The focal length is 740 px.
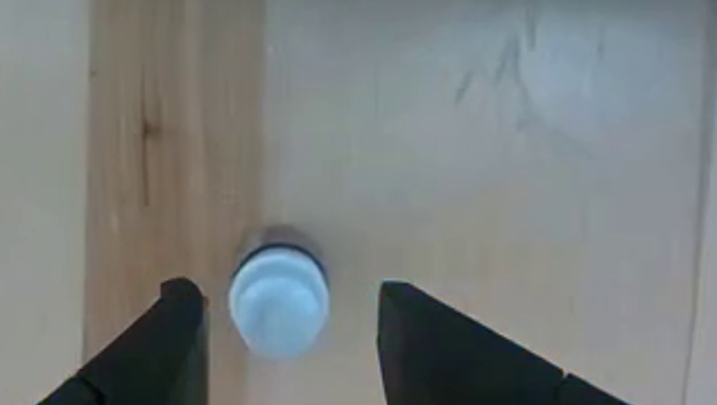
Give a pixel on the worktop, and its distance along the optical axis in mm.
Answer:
(584, 179), 166 mm

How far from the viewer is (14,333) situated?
0.513 ft

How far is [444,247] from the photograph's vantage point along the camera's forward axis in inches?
6.49

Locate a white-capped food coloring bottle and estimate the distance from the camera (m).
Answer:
(277,299), 0.135 m

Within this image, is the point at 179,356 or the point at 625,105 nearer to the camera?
the point at 179,356

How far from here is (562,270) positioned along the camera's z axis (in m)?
0.17

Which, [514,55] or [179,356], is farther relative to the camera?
[514,55]

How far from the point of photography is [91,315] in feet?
0.52

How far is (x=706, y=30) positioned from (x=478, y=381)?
120mm

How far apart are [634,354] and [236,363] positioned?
0.09m

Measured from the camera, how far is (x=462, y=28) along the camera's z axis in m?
0.16

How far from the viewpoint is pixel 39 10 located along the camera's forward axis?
5.89 inches

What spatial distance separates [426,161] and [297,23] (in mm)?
40

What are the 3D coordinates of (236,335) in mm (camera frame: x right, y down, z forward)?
(-28, 30, 162)

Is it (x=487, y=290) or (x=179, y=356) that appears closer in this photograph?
(x=179, y=356)

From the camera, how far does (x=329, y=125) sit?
0.523 ft

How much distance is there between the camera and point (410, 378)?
0.307 ft

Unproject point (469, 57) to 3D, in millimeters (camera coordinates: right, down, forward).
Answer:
(23, -31, 161)
